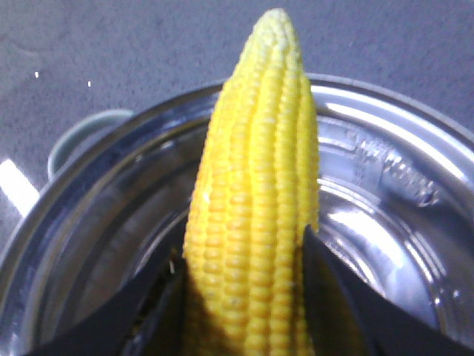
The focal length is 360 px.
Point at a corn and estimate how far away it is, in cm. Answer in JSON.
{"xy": [254, 203], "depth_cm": 10.2}
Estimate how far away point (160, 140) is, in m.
0.219
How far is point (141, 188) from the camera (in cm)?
22.1
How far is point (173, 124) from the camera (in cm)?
21.9
